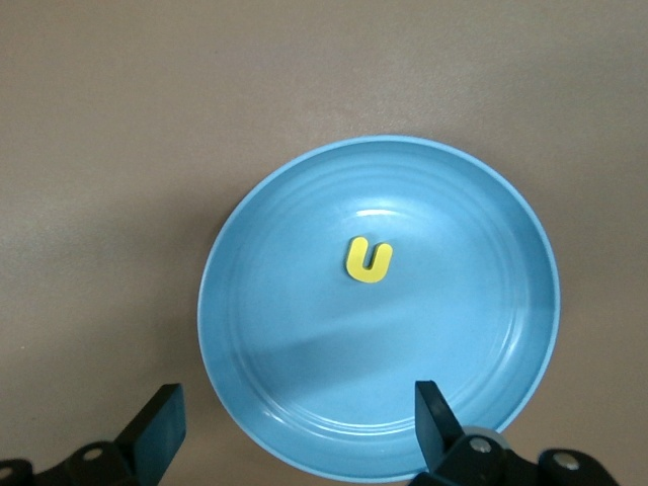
**Could you estimate how far pixel <371, 433> is from the camera?**
~9.5 inches

**Along the viewing direction, how far away is pixel <531, 212>?**
~8.0 inches

**So is pixel <390, 330> further from the camera than 4 inches, would you say?**
yes

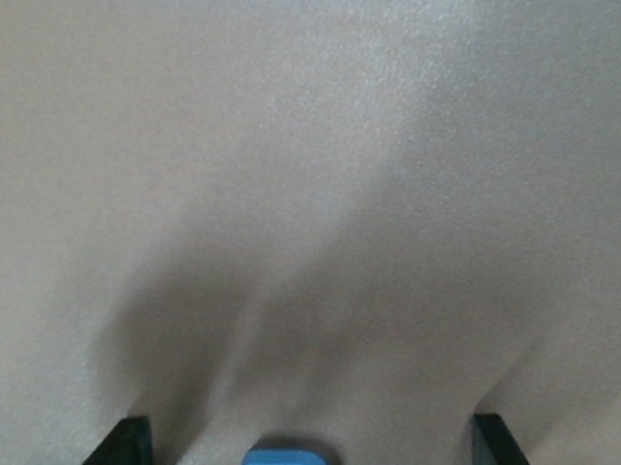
**Could you estimate how far pixel <256, 55> is from the camera?**
~5.4 inches

**Along the viewing direction, how far away is pixel <402, 380>?**
~5.6 inches

**So is pixel <70, 155> further from the camera than 3 inches, would you say?**
yes

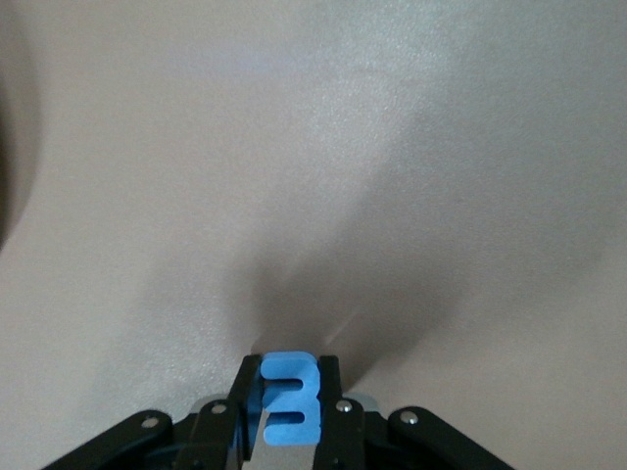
**Could you estimate how far pixel <188, 173> is from the camera?**
~6.1 inches

**Along the viewing direction, how far away is pixel <607, 206>?**
~5.8 inches

**So is pixel <452, 299> further from the camera than 10 inches, would you say?**
no

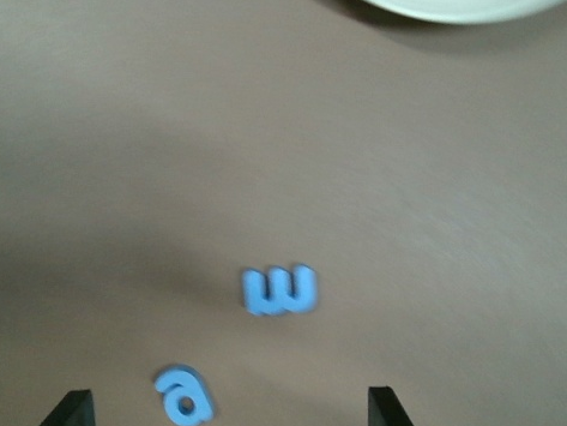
**Could you estimate how far pixel <209, 243> is from the camera?**
~10.0 inches

**Along the viewing direction, how far away is pixel <236, 6>?**
~9.7 inches

**So is pixel <270, 95> further from the camera than 22 inches, would you say?**
no

